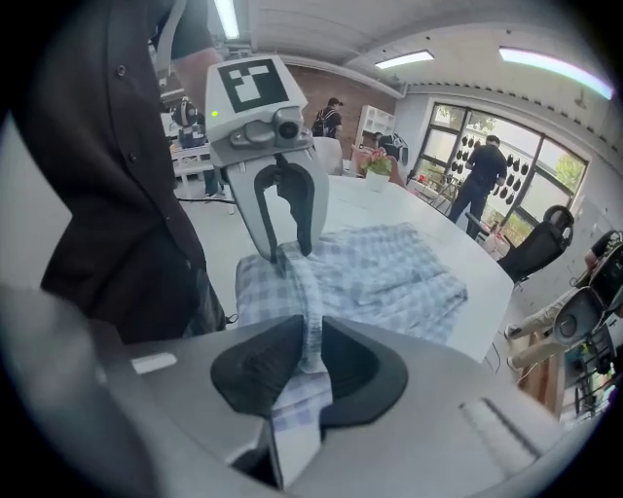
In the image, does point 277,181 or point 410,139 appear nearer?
point 277,181

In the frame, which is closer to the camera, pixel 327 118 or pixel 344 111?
pixel 327 118

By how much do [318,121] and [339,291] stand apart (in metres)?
3.084

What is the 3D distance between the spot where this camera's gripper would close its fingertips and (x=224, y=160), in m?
0.151

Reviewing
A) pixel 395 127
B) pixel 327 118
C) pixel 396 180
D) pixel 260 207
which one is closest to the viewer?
pixel 260 207

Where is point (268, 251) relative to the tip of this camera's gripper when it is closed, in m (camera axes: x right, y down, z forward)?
(-0.035, -0.047, 0.021)

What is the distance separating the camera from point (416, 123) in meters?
2.649

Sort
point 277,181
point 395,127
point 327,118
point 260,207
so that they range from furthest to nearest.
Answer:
point 395,127
point 327,118
point 277,181
point 260,207

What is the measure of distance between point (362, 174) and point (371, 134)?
10.346 feet

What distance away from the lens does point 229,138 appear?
0.357 feet

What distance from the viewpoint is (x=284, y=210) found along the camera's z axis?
307 mm

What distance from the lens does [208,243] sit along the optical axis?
1233 mm

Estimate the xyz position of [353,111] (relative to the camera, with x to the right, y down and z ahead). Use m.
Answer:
(0.993, -3.454, 2.949)

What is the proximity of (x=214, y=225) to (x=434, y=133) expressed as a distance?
4960 millimetres

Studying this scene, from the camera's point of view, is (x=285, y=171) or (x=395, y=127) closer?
(x=285, y=171)

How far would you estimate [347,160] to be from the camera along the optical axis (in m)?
3.854

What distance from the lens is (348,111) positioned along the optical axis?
2.929 metres

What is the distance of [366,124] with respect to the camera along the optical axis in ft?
10.034

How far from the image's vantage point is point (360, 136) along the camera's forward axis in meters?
3.293

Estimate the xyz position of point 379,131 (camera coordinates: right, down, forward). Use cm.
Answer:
(174.0, -309.0, 323.7)

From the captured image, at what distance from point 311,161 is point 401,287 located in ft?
0.627

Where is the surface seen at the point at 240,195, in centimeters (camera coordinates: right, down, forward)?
(-6.6, -4.4, 11.9)

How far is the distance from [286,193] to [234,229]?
149.7 centimetres

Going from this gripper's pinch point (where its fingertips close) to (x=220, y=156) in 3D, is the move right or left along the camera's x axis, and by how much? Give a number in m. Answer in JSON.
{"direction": "left", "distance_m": 0.080}

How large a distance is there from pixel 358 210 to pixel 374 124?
4.367 meters

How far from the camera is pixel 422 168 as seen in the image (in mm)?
3131

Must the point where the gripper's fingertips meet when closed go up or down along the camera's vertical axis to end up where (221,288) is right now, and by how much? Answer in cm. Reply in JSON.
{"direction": "down", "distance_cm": 26.8}
